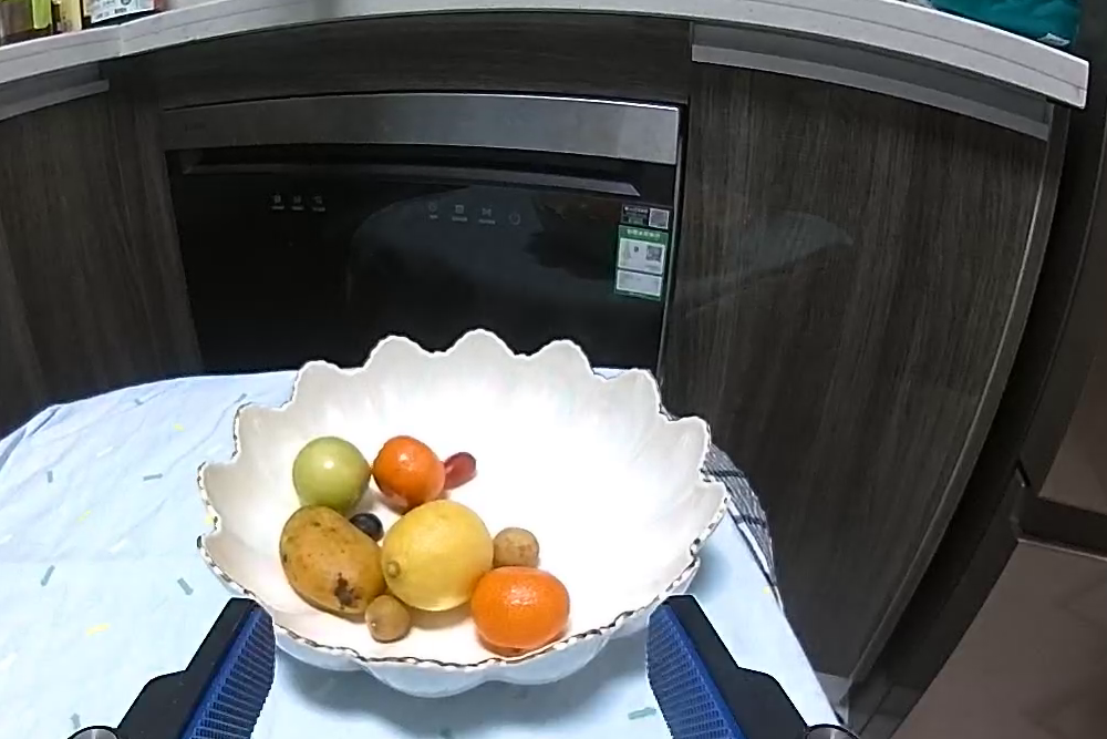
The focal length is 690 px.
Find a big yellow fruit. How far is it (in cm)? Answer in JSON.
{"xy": [440, 545], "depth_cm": 32.1}
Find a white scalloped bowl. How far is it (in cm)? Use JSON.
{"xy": [581, 460], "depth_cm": 43.5}
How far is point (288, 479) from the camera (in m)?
0.413
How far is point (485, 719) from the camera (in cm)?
30.0
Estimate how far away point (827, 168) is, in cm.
46.0
